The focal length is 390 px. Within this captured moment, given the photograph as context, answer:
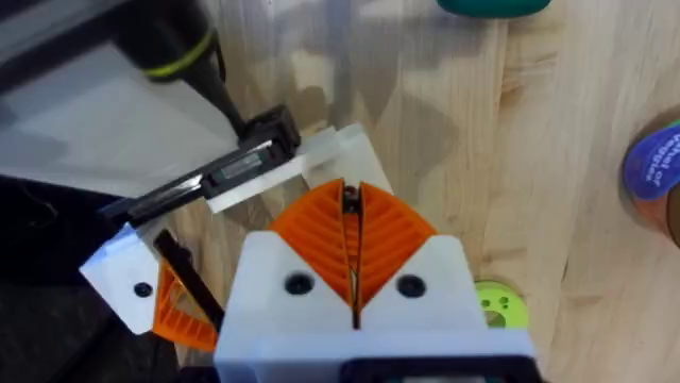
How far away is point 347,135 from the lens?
0.664 feet

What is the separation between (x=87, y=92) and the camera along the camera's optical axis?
0.337ft

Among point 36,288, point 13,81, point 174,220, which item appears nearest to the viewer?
point 13,81

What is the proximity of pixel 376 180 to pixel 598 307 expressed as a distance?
38.1 centimetres

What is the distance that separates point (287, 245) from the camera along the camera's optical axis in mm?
157

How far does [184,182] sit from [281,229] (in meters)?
0.057

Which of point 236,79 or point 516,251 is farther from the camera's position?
point 516,251

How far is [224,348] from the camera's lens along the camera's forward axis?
115mm

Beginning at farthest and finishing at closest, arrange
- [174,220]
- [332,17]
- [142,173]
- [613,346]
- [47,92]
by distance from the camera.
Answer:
[613,346], [174,220], [332,17], [142,173], [47,92]

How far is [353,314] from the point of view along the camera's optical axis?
0.128m

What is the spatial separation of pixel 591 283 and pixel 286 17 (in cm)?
42.0

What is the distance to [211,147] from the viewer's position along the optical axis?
171 mm

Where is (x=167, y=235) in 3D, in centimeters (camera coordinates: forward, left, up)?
(23.0, 10.5, -2.9)

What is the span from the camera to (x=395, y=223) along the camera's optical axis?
0.167 meters

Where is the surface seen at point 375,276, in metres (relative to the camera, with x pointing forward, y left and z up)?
(0.143, -0.011, -0.033)

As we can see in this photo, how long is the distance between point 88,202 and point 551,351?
1498 millimetres

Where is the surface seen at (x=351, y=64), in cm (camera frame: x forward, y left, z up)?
(35.4, -0.6, 11.1)

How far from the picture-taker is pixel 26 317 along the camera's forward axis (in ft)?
5.253

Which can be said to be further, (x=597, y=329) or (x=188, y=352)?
(x=188, y=352)

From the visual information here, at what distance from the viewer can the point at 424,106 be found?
36.6 centimetres

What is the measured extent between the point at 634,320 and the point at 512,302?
156 mm

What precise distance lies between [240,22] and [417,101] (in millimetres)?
174

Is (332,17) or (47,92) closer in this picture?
(47,92)
